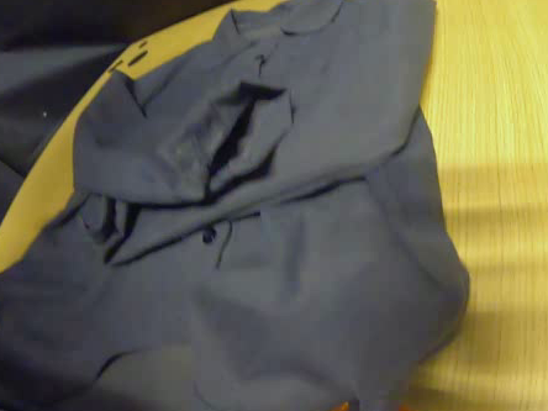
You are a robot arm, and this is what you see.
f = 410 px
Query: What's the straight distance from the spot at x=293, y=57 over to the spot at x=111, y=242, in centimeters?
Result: 30.7
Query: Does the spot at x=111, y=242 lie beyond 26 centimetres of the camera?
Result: yep
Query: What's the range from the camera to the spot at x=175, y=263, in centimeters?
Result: 31.4
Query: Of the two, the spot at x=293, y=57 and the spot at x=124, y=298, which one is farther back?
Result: spot at x=293, y=57
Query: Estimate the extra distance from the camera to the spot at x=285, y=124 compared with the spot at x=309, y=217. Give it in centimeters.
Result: 6.9
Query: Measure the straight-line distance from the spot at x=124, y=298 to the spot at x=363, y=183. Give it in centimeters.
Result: 22.7
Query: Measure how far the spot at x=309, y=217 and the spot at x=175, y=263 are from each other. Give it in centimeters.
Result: 12.0
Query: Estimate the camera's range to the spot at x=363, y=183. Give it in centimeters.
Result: 27.8
